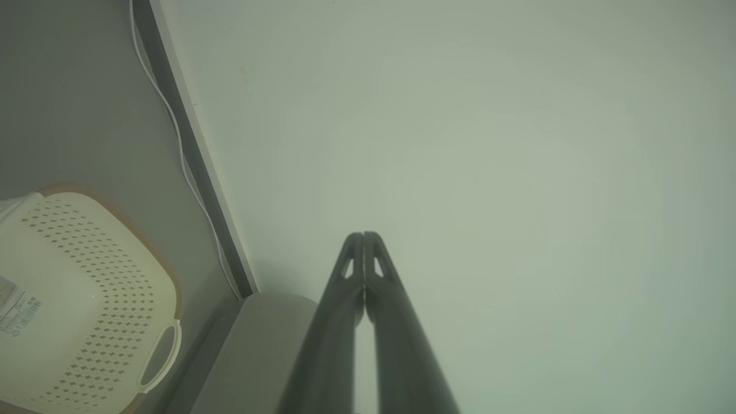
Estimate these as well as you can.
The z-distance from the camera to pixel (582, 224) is 77.9 cm.
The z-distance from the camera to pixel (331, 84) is 64.0 cm.
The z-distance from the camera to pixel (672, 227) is 75.5 cm.
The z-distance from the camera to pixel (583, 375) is 109.0 cm.
